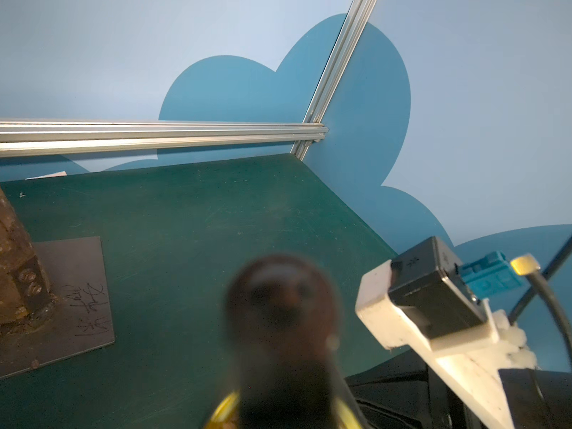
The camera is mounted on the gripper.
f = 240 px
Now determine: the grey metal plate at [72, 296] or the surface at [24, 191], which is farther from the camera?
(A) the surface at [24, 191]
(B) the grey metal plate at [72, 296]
A
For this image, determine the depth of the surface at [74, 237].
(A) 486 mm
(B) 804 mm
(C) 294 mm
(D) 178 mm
C
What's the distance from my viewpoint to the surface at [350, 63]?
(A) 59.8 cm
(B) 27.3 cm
A
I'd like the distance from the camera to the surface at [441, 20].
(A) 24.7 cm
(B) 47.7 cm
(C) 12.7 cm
B
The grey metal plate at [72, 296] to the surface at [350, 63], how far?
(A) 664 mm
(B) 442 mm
A
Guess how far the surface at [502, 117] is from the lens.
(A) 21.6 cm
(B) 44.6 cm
B
